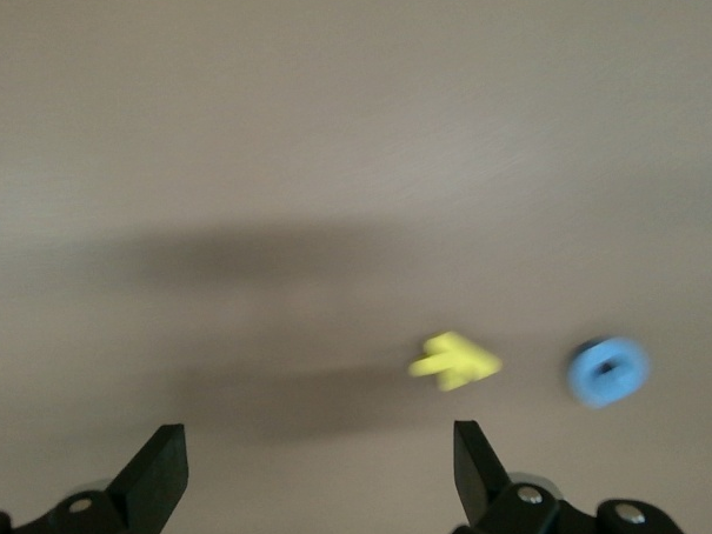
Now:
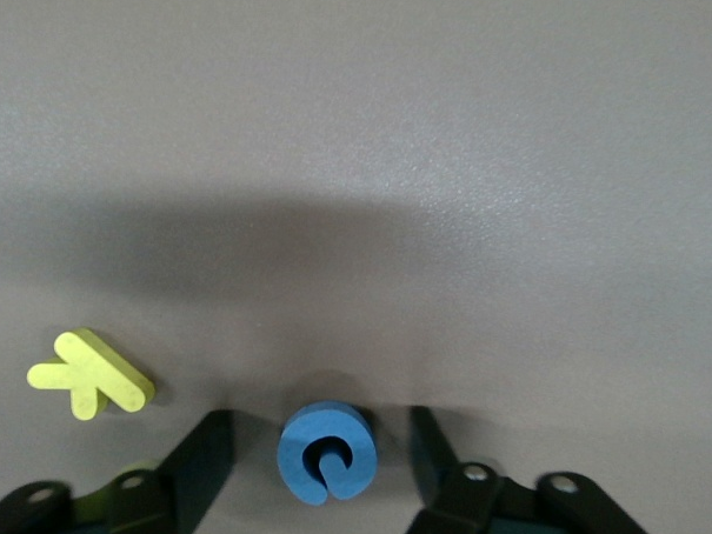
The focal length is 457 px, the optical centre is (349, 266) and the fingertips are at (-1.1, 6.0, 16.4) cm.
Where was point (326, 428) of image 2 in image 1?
[607, 354]
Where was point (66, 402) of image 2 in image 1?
[432, 382]
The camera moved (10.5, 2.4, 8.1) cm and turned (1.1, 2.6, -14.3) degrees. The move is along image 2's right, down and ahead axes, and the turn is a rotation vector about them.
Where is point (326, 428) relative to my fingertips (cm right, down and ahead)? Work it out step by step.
In image 1: (607, 354)
Lens distortion: small
Without the rotation = (607, 354) rotated by (-1.1, -2.6, 14.3) degrees = (552, 418)
Parallax in x = 552 - 326 = 226 px
Pixels from centre = 552 - 349 = 203 px
Depth = (focal length × move right - pixels from centre × move ahead) / parallax = (457 × 10.5 - 203 × 8.1) / 226 = (4798.5 - 1644.3) / 226 = 3154.2 / 226 = 14.0 cm
Right of the camera = (x - centre x) × depth / focal length = (326 - 349) × 14.0 / 457 = -0.7 cm
Down from the camera = (y - centre y) × depth / focal length = (428 - 266) × 14.0 / 457 = 5.0 cm
From the fingertips = (right, down, depth) - fingertips = (-0.7, 5.0, 14.0) - (-1.1, 6.0, 16.4) = (0.4, -1.0, -2.4) cm
Would the fingertips close on that exact spot? maybe
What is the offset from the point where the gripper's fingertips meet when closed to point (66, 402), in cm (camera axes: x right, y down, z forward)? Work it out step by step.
In image 1: (432, 382)
Lens distortion: small
Without the rotation = (432, 382) rotated by (-1.1, -2.6, 14.3) degrees = (379, 405)
Parallax in x = 379 - 66 = 313 px
Pixels from centre = 379 - 349 = 30 px
Depth = (focal length × move right - pixels from centre × move ahead) / parallax = (457 × 10.5 - 30 × 8.1) / 313 = (4798.5 - 243) / 313 = 4555.5 / 313 = 14.6 cm
Right of the camera ≈ -9.2 cm
Down from the camera ≈ 4.4 cm
From the fingertips = (right, down, depth) - fingertips = (-9.2, 4.4, 14.6) - (-1.1, 6.0, 16.4) = (-8.1, -1.6, -1.8) cm
Would the fingertips close on that exact spot? no
